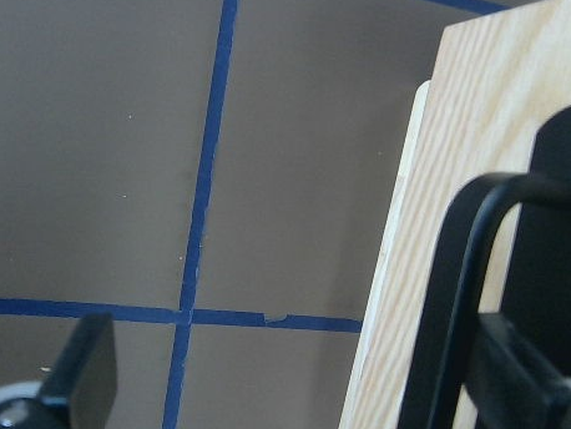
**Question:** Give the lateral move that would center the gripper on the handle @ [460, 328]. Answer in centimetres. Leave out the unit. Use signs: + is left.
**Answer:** -4.0

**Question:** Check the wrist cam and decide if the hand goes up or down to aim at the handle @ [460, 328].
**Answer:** up

